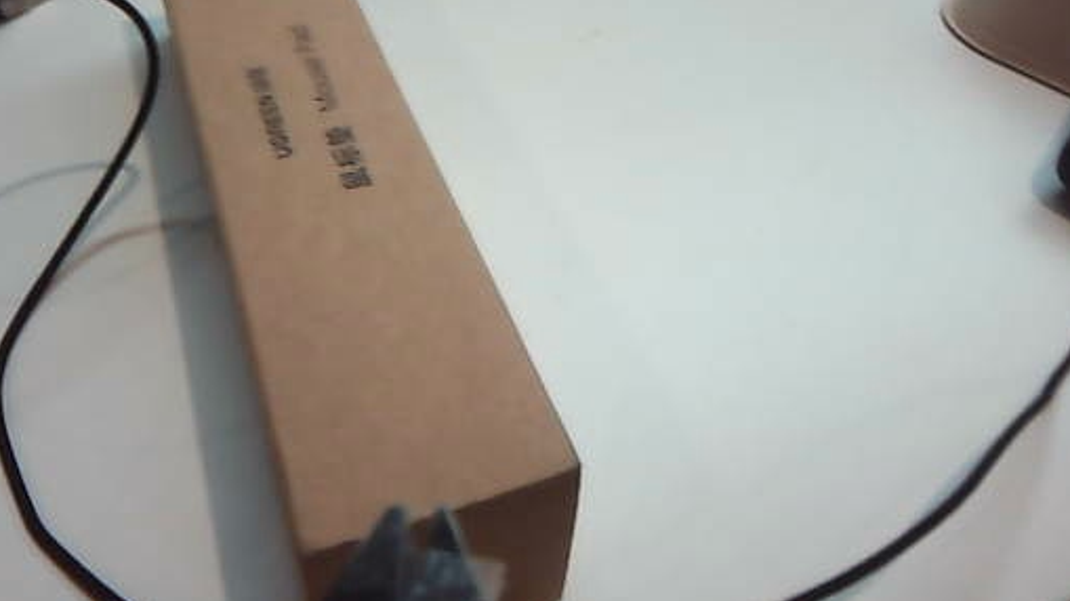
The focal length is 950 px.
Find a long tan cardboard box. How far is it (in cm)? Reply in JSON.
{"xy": [402, 391], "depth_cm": 23.0}
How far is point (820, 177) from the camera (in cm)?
40.2
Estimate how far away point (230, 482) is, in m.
0.280
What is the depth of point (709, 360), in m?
0.327
